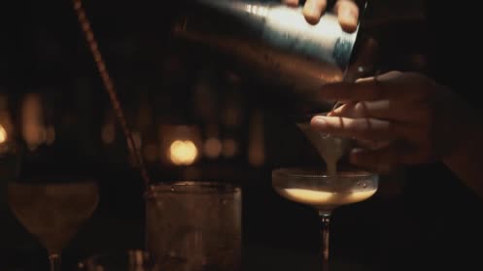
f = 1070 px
est. distance the glass rim seen at [321, 175] to the martini glass seen at [325, 205] - 3.5 cm
the glass rim seen at [321, 175] longest visible dimension - 10.2 cm
measured depth of the martini glass seen at [325, 205] - 105.1 cm
